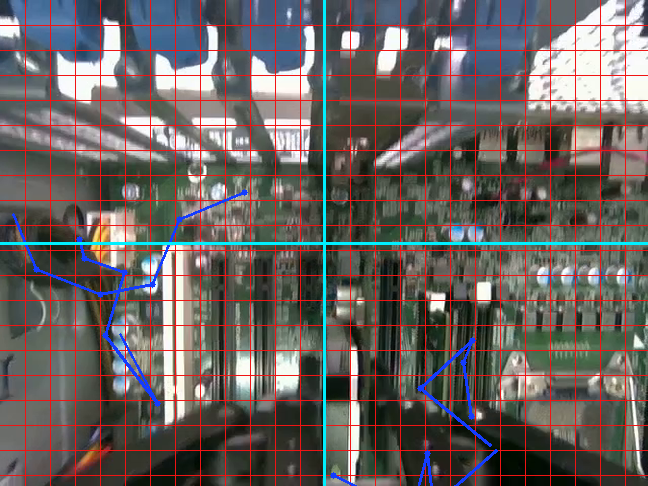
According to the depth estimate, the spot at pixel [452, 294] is 183mm from the camera.
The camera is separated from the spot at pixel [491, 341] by 201mm.
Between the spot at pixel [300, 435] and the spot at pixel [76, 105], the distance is 92mm.
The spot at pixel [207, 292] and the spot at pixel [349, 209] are 80mm apart.
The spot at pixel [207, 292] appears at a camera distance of 194mm.
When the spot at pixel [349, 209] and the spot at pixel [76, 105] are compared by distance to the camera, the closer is the spot at pixel [76, 105].
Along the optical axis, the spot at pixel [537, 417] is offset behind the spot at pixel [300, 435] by 117mm.
